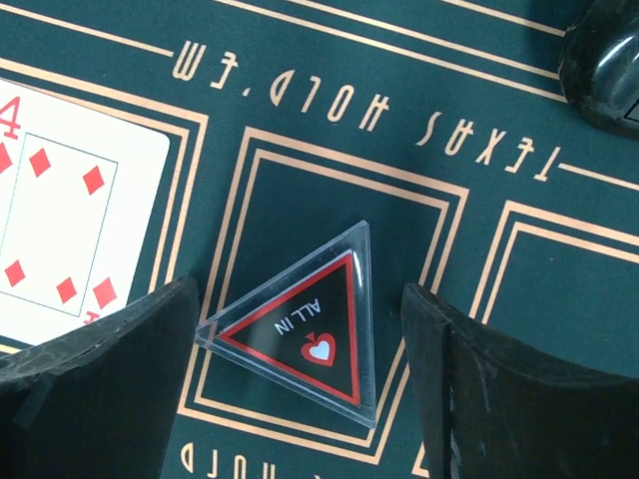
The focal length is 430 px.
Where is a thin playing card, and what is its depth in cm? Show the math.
Position in the image: (68, 164)
Opposite edges: (17, 339), (80, 107)
Size in pixels = √((80 - 17)² + (339 - 107)²) = 240 px
True size ≈ 8.7 cm
Distance from the camera = focal length × true size / size in pixels = 430 × 8.7 / 240 = 15.6 cm
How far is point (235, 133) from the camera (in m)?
0.14
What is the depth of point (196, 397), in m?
0.16
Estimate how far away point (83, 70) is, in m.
0.14
